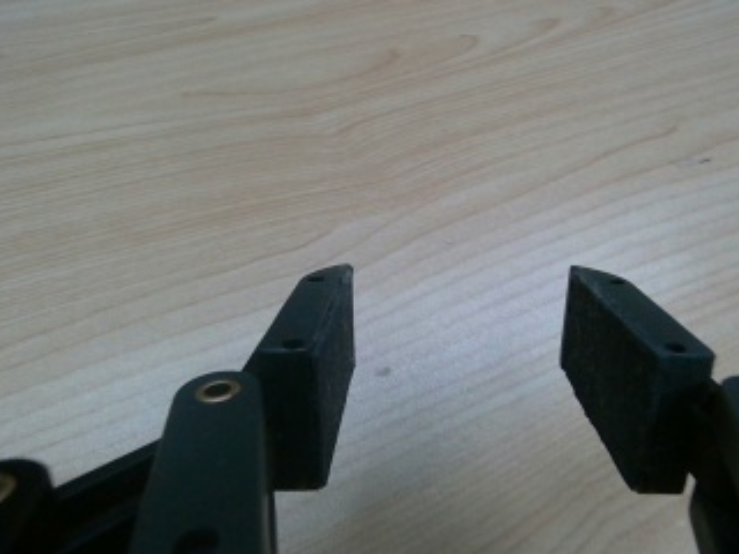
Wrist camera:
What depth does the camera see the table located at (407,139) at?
Around 20.4 centimeters.
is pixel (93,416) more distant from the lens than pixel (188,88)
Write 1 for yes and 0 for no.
0
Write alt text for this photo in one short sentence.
An open black robot gripper hovers over a bare, light wood-grain surface.
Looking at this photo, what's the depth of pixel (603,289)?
I'd estimate 8.7 centimeters.
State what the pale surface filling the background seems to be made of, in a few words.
Light wood or wood-look laminate
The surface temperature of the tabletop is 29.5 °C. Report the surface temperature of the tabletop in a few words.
29.5 °C
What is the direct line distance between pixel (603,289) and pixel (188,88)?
The distance is about 20.1 centimeters.
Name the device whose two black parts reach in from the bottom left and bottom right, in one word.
Gripper
